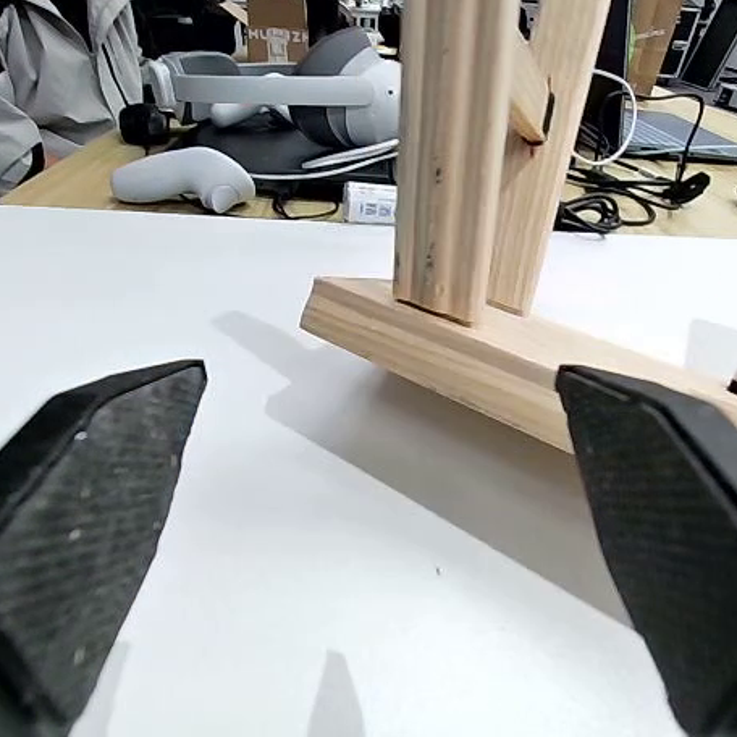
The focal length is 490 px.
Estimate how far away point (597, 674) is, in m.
0.161
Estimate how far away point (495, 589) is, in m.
0.181
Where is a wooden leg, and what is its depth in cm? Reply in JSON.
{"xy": [469, 10], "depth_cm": 15.1}
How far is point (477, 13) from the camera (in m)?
0.151
